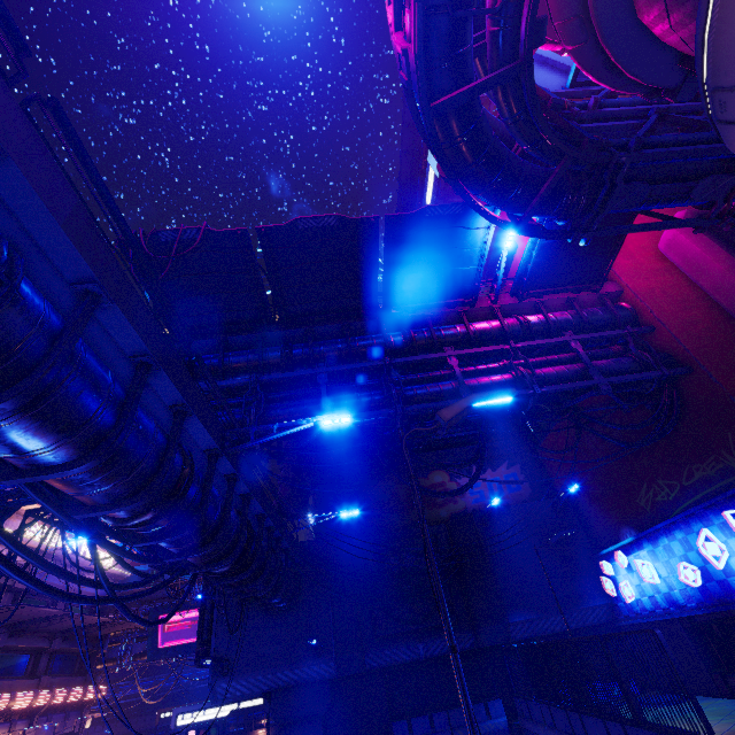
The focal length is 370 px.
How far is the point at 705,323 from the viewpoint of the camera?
14648 mm

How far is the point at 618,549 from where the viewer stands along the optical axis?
58.3 ft

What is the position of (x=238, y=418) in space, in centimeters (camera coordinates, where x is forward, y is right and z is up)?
(1284, -452, -179)

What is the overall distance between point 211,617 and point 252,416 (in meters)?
13.3

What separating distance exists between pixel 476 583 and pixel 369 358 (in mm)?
14428

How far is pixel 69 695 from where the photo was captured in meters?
25.2

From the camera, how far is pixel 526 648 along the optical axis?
14781 millimetres

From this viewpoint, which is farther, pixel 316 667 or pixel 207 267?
pixel 316 667

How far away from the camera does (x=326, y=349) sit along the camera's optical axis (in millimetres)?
14703

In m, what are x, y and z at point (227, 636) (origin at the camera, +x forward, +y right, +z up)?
(18.00, -6.83, -13.19)

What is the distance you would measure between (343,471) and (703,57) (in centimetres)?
2407

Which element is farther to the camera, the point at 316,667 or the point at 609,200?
the point at 316,667

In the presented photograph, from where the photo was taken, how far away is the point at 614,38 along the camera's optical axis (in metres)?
7.63

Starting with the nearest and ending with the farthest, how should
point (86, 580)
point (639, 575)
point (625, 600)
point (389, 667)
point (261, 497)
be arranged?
1. point (86, 580)
2. point (261, 497)
3. point (639, 575)
4. point (625, 600)
5. point (389, 667)

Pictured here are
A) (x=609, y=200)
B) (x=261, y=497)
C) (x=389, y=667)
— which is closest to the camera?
(x=609, y=200)

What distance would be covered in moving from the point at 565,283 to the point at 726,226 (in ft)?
16.9

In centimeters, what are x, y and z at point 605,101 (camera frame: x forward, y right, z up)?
(1137, 737, 822)

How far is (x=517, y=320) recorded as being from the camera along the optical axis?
15.6 m

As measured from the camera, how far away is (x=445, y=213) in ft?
41.4

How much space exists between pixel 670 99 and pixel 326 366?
12.2m

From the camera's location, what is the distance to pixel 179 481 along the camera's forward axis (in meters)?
7.34

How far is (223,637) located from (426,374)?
53.5ft
